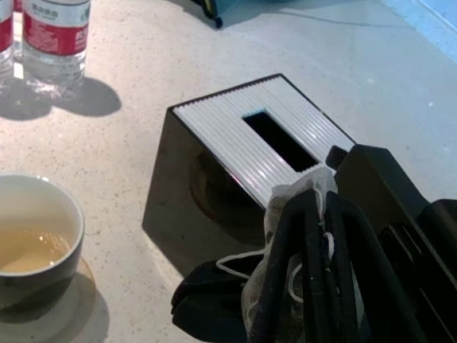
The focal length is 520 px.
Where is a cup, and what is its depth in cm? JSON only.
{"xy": [9, 204], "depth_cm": 39.1}
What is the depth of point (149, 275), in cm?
48.3
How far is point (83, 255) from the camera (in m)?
0.473
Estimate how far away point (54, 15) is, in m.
0.492
